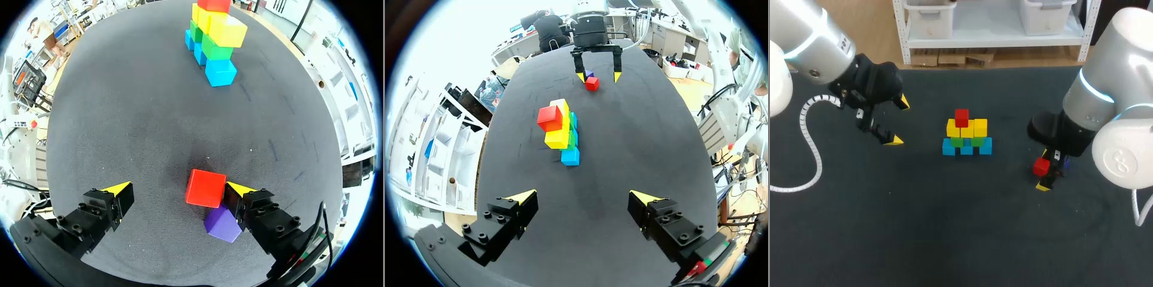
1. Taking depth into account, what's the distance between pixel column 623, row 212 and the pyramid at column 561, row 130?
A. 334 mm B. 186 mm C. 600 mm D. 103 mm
B.
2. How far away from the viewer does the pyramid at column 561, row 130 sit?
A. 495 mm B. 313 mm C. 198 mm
C.
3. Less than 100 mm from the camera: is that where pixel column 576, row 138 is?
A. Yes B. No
B.
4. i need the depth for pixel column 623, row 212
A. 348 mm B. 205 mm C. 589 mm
B.
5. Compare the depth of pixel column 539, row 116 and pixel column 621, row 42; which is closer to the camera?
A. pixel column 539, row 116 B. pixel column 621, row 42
A.
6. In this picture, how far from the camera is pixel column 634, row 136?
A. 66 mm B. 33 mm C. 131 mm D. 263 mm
D.
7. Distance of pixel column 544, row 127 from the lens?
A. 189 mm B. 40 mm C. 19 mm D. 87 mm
A.
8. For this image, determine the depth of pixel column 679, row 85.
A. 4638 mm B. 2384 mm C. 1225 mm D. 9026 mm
C.
